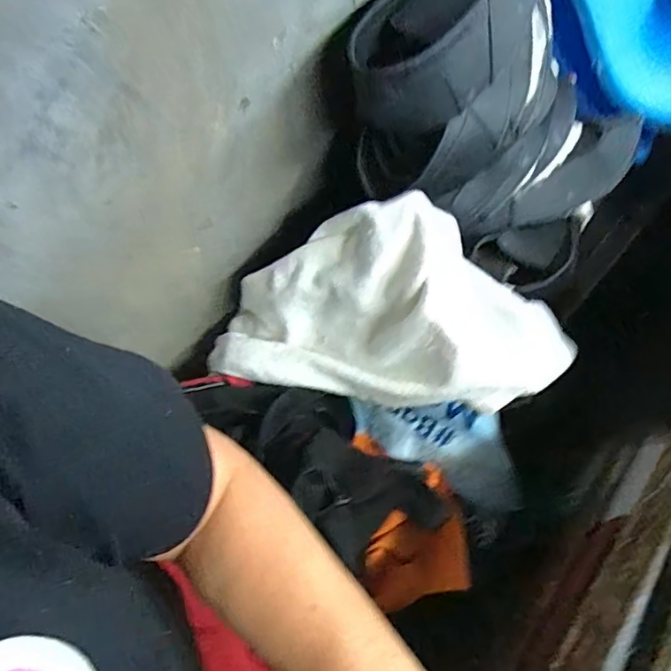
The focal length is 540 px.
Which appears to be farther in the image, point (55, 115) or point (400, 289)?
point (400, 289)

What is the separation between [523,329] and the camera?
533 mm

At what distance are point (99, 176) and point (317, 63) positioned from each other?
0.242 m

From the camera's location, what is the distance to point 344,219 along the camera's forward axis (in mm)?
582

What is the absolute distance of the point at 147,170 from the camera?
1.601ft

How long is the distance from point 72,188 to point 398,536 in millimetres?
426

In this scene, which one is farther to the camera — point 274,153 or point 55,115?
point 274,153

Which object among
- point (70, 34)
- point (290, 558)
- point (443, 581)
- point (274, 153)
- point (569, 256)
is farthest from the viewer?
point (569, 256)

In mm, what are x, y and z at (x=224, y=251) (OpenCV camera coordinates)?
(-132, -99, 645)

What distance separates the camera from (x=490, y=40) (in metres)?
0.529

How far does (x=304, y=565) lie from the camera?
1.068 ft

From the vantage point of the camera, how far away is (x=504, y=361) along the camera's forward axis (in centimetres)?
52.6

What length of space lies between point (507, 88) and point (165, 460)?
50.2cm

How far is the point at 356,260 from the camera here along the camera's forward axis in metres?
0.556

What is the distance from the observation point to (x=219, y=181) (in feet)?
1.858

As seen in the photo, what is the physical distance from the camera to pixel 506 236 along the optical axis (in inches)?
28.47

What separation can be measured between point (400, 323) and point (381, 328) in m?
0.028

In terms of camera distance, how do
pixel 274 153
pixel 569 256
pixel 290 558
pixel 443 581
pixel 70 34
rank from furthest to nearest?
pixel 569 256, pixel 274 153, pixel 443 581, pixel 70 34, pixel 290 558

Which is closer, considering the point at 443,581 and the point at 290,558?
the point at 290,558

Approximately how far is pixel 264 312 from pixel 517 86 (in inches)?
14.45

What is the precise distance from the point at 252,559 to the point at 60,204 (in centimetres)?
31.7

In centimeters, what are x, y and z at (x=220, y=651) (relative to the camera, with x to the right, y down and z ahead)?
(-8.6, 23.6, 40.6)

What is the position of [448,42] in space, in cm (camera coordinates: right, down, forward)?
(10.2, -26.5, 49.2)
